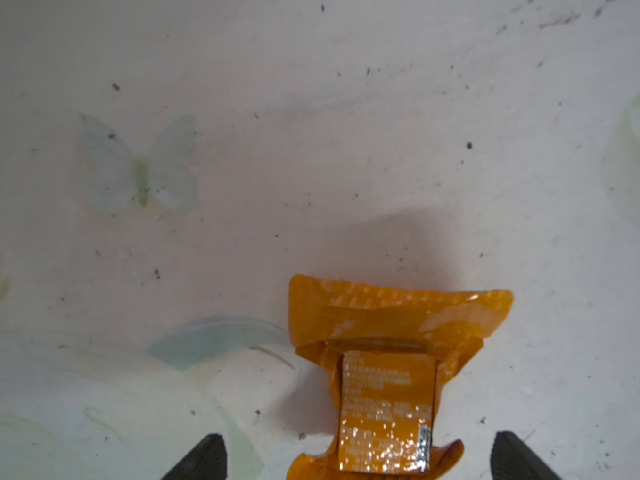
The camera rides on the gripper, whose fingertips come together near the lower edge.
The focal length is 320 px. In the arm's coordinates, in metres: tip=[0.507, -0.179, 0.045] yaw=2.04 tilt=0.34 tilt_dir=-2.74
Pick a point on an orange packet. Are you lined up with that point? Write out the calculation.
Orange packet: pixel (387, 391)
Spot straight below the gripper: (363, 435)
Error right in the image ≈ 0.008 m
Error up in the image ≈ 0.014 m
Image right, in the arm's axes = (cos(yaw), sin(yaw)) = (cos(2.04), sin(2.04)) = (-0.452, 0.892)
Image up, in the arm's axes = (-sin(yaw), cos(yaw)) = (-0.892, -0.452)
Move = error right × image right + error up × image up = 0.008 × (-0.452, 0.892) + 0.014 × (-0.892, -0.452) = (-0.016, 0.001) m
Target = tip + move = (0.507, -0.179) + (-0.016, 0.001) = (0.491, -0.178) m
Length of the move = √((-0.016)² + 0.001²) = 0.016 m
Lined up (within 0.02 m)? 0.016 < 0.02, so yes
